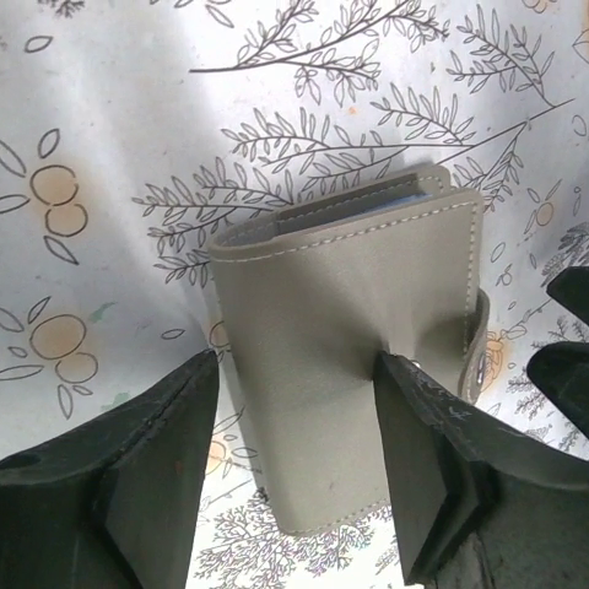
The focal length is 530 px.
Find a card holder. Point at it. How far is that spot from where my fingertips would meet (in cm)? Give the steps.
Where the fingertips would meet: at (299, 366), depth: about 14.9 cm
Card holder: at (345, 273), depth: about 13.4 cm
Forward = object depth - fingertip depth = 13.4 - 14.9 = -1.5 cm
Right of the fingertips: about 1.2 cm
Down from the fingertips: about -2.6 cm
Distance = sqrt(forward^2 + right^2 + down^2) = sqrt((-1.5)^2 + 1.2^2 + (-2.6)^2) = 3.2 cm
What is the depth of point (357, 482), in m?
0.17
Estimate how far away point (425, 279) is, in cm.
14.5
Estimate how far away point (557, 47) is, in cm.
17.5
